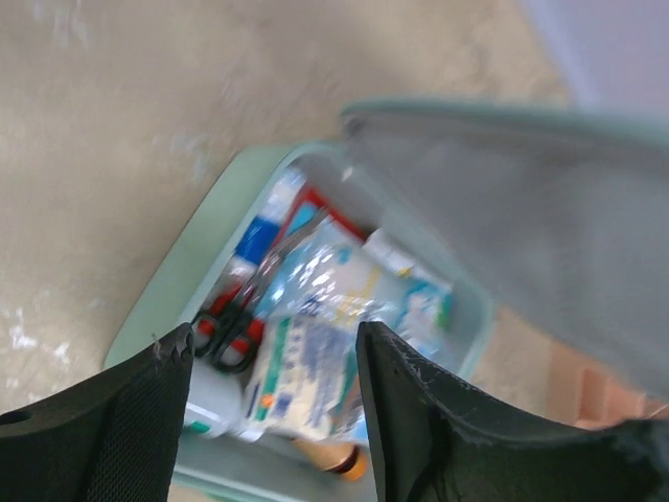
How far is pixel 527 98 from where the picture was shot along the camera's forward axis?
0.517 m

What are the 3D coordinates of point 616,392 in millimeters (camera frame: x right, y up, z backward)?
(366, -185, -601)

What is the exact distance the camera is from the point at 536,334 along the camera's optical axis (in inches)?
23.91

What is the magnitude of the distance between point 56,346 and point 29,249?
66 mm

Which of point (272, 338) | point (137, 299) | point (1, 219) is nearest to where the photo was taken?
point (1, 219)

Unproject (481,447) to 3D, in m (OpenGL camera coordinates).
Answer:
(0.021, -0.028, -0.064)

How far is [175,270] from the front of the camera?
28.6 centimetres

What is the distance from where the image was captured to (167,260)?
1.002ft

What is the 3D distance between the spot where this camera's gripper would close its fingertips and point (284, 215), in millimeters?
186

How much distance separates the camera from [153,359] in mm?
106

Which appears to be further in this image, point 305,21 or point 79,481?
point 305,21

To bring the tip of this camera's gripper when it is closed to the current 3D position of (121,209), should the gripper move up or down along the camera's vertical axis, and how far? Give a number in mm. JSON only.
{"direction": "up", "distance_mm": 54}

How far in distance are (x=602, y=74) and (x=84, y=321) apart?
587 millimetres

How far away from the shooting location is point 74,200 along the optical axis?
0.905 ft

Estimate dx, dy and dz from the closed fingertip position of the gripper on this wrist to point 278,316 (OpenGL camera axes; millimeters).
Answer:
(-26, -23, -190)

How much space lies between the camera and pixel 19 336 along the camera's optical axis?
0.269 m

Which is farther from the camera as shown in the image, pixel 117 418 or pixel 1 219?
pixel 1 219

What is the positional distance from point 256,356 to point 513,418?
0.280 metres

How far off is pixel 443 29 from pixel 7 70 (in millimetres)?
360

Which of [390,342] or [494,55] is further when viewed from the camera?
[494,55]

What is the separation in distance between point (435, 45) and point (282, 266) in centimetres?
26.0

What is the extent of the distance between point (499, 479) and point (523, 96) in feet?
1.739

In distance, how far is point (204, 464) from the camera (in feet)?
0.904

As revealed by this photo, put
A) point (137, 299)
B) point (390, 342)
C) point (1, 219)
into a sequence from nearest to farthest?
point (390, 342)
point (1, 219)
point (137, 299)

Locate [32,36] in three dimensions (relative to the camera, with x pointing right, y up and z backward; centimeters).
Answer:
(-17.6, 12.5, -25.1)

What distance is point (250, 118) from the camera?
0.335m

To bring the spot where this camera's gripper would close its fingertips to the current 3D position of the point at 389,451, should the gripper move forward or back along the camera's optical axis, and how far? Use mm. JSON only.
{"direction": "back", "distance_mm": 25}
